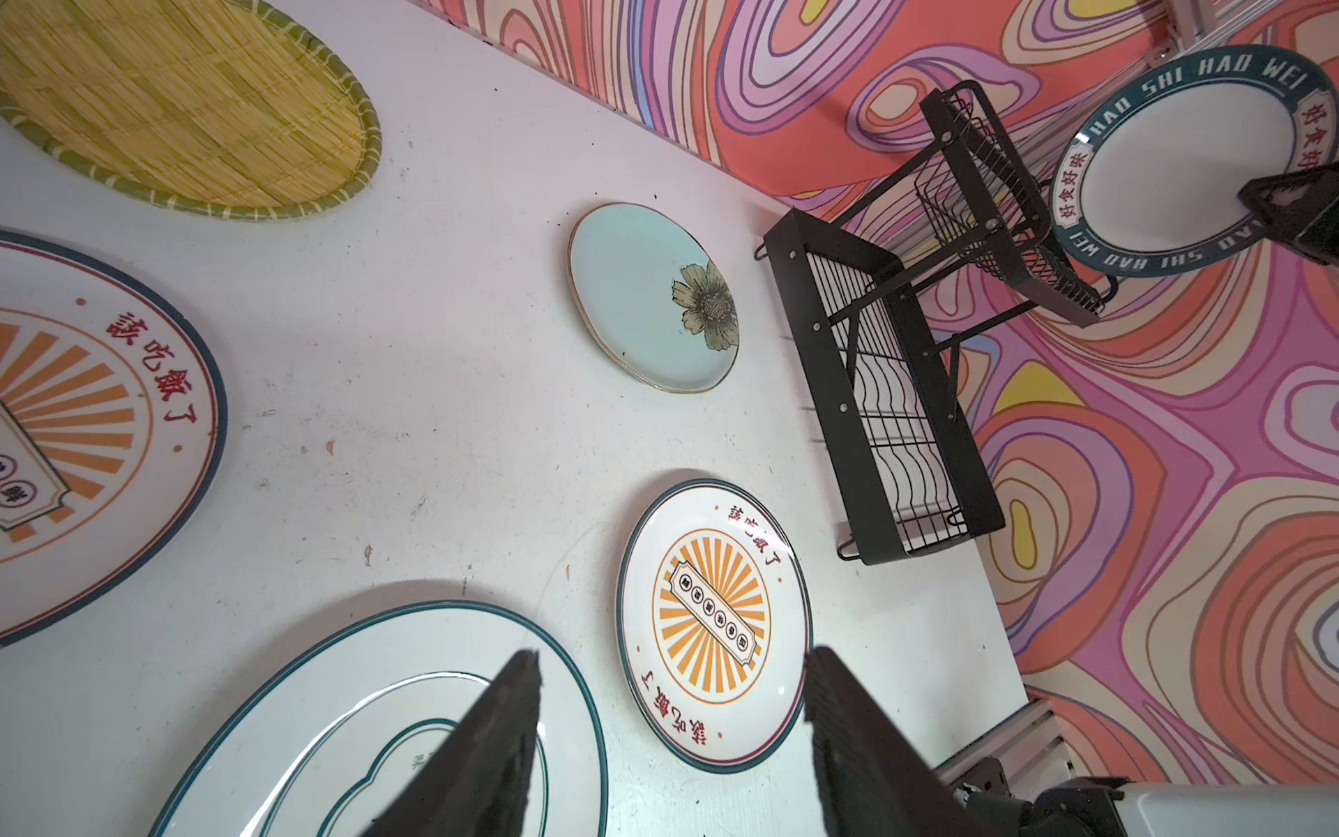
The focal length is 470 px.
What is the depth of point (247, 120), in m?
0.304
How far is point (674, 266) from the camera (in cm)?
51.0
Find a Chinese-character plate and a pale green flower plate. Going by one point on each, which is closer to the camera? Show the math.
Chinese-character plate: pixel (713, 600), depth ≈ 38.9 cm
Pale green flower plate: pixel (648, 286), depth ≈ 48.1 cm
Comparison: 38.9 < 48.1
Answer: Chinese-character plate
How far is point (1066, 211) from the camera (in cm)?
45.6
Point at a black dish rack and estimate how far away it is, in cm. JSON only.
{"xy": [913, 480], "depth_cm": 62.0}
